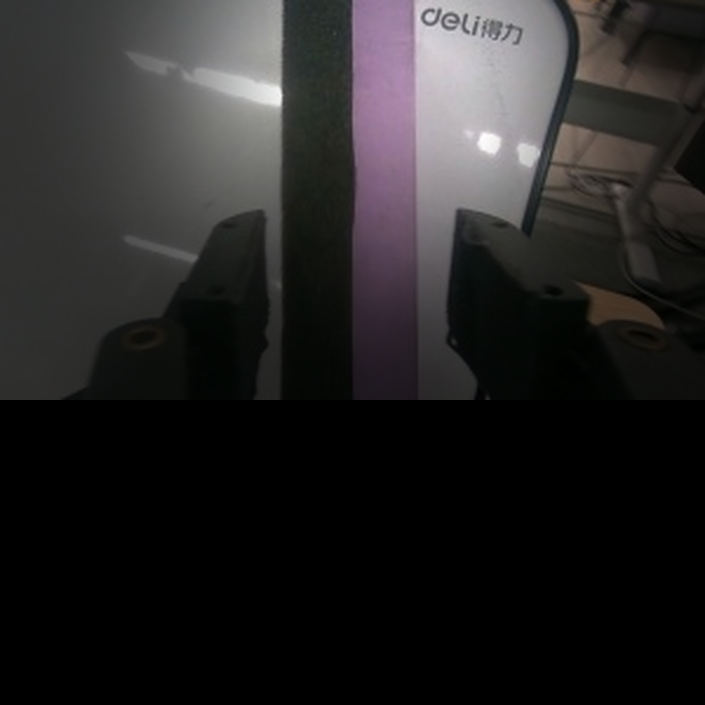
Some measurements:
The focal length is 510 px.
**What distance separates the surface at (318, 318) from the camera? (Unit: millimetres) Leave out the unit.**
93

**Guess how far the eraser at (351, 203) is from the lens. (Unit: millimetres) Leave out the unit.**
116

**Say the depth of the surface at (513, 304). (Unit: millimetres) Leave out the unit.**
79

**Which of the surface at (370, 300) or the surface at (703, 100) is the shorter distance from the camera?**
surface at (370, 300)

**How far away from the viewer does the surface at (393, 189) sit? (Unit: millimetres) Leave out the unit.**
116

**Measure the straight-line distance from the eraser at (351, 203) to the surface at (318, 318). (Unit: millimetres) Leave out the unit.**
31

